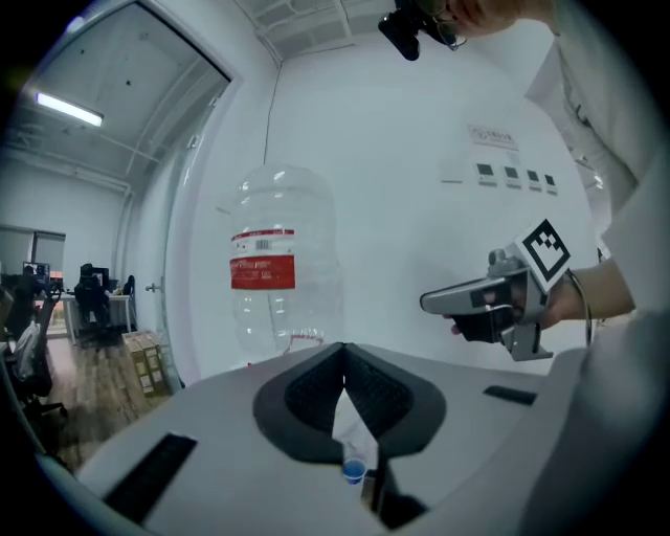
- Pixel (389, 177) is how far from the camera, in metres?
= 0.526
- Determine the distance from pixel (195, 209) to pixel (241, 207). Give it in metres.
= 0.518
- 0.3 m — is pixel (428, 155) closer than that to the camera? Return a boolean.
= False
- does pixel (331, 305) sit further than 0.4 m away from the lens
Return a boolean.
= True
